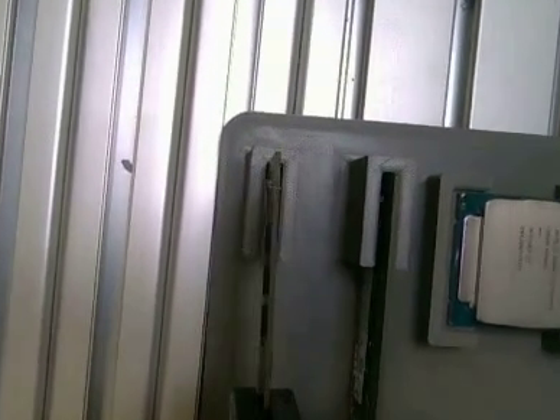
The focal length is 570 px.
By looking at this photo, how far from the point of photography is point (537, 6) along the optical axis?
9.08 inches

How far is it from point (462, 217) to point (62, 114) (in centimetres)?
14.9

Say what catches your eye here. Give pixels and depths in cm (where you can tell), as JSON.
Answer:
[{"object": "processor chip", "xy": [533, 259], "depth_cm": 20.5}, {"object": "ribbed metal table", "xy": [44, 240], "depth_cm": 20.2}, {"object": "grey parts holder", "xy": [312, 311], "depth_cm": 20.7}, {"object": "ram", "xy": [266, 299]}]

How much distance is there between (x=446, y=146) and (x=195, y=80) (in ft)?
0.31

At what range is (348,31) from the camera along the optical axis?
22.1 centimetres

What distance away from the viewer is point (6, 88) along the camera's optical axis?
0.664ft

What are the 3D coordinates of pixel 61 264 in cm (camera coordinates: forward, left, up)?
(20.3, 8.1, -2.0)

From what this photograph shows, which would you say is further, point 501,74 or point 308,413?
point 501,74

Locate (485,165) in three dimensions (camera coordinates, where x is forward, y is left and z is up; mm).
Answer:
(217, -74, 16)

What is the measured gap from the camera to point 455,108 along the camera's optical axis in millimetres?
225

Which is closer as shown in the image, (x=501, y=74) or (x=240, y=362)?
(x=240, y=362)

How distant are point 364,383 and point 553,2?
0.531 feet

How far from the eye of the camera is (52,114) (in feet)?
0.67

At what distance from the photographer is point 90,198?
0.674 feet

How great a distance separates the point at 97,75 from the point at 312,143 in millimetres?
83

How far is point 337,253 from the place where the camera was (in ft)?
0.69

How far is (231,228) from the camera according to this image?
0.681 feet
